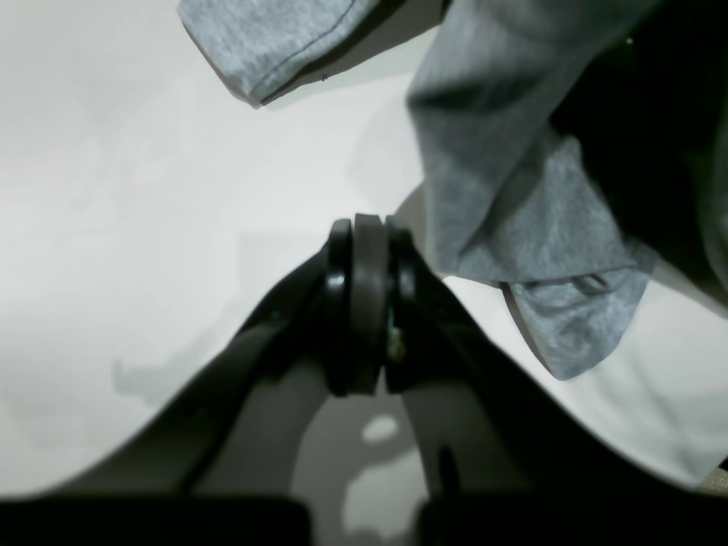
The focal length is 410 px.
Operator: i need the depth for the point at <133, 139>
I need it in millimetres.
Robot: 231 mm
Operator: Checking: how far is the point at <17, 203> from my camera right now (millimetres)?
Robot: 221 mm
Operator: Does the point at <312, 105> sit beyond the 500 mm mark from the camera? True or false?
Robot: False
Operator: Give the depth of the point at <132, 422> relative to the camera. I need it in millimetres.
Robot: 213 mm
Operator: Depth of the point at <10, 150> from the viewer (millimetres)?
Robot: 224 mm
Operator: How far does the camera sit from the point at <516, 278> (millimetres)?
Robot: 221 mm
